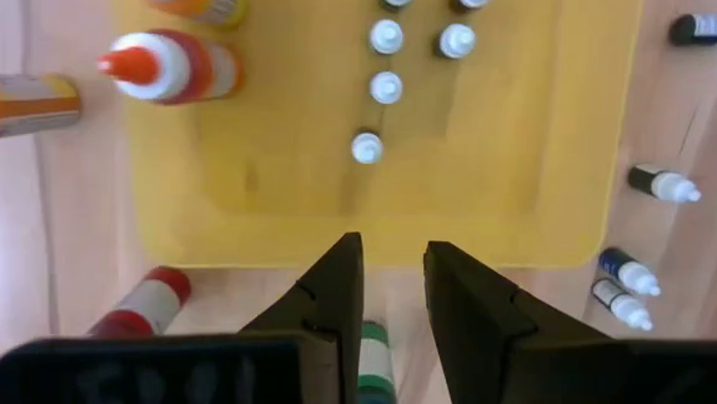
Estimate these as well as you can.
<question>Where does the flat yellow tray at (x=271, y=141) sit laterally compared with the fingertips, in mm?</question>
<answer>71 millimetres to the left</answer>
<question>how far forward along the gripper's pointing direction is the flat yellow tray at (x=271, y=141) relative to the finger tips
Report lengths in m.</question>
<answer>0.167 metres</answer>
